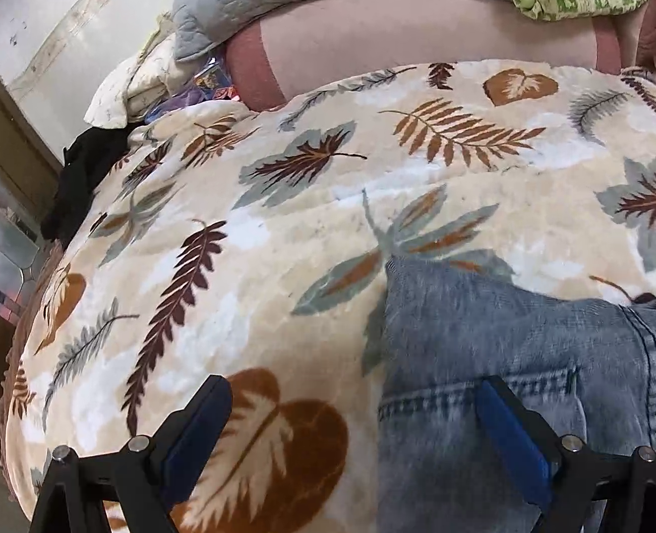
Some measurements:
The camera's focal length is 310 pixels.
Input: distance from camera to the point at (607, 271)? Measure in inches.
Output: 6.2 in.
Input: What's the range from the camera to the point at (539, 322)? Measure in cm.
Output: 10.8 cm.
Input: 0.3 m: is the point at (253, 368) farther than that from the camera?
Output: Nope.
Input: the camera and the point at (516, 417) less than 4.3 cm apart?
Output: Nope.
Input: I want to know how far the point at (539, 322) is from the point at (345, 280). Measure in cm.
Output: 14.0 cm.
